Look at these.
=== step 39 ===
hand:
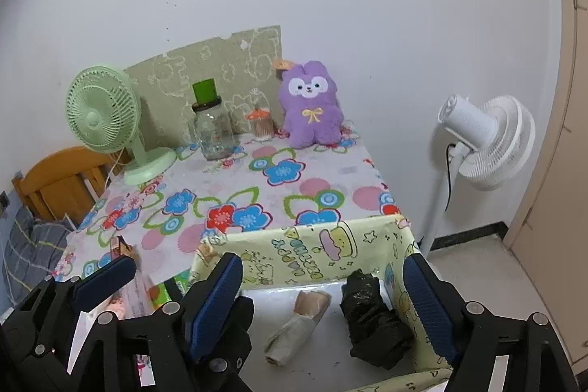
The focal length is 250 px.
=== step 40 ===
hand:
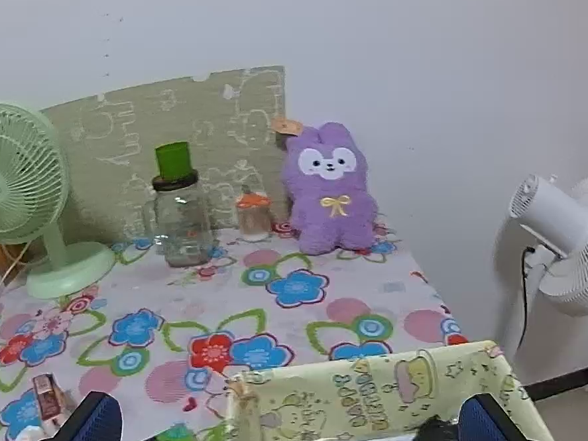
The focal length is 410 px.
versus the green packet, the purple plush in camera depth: farther
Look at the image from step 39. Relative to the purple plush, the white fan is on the right in the image.
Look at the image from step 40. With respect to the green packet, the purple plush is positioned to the right in the frame.
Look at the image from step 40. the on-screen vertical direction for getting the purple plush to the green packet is down
